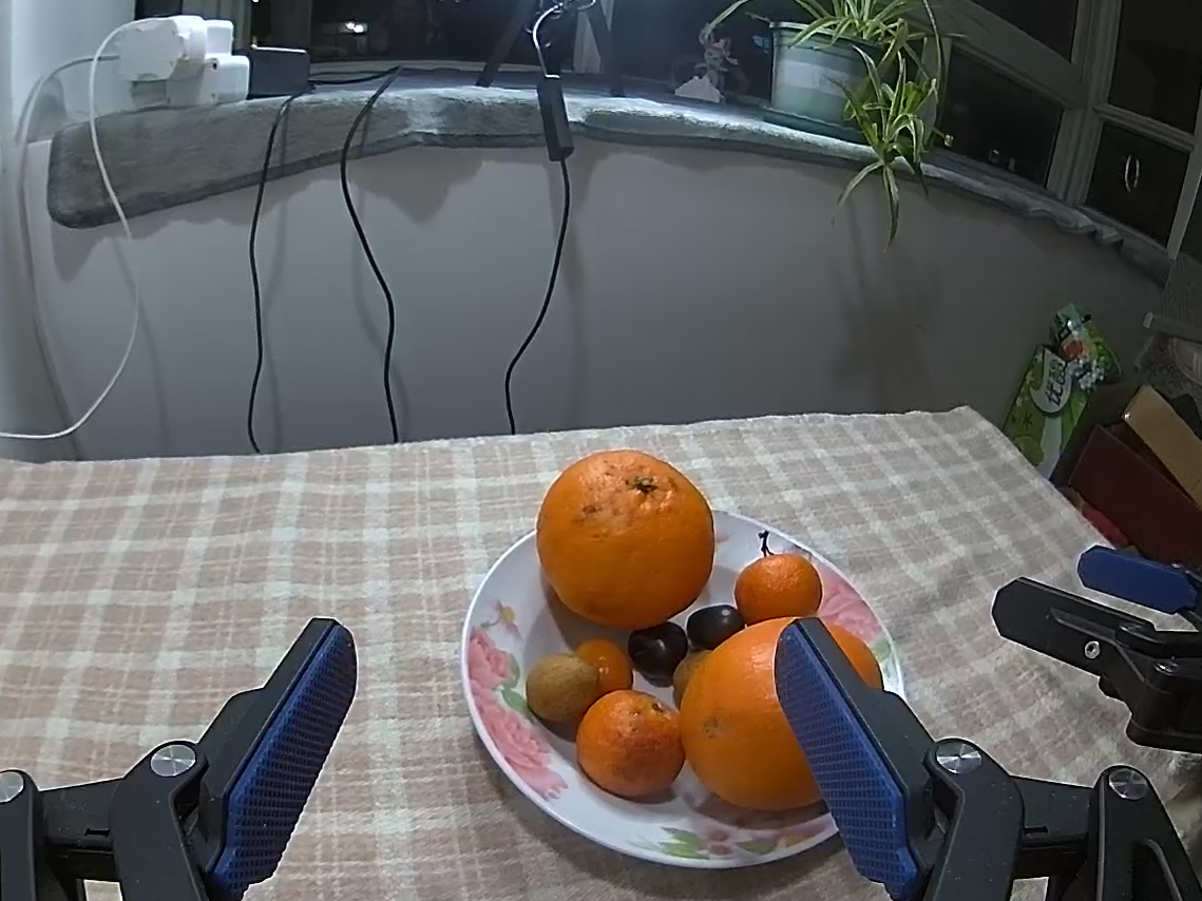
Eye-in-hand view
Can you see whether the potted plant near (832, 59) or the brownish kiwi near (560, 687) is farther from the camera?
The potted plant is further.
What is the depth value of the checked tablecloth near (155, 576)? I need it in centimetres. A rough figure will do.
It's roughly 27 cm from the lens.
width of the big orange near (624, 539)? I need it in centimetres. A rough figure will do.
Best guess: 7 cm.
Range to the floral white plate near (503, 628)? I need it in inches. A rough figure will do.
About 10 in from the camera.
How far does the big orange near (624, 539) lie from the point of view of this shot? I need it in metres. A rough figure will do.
It's roughly 0.24 m from the lens.
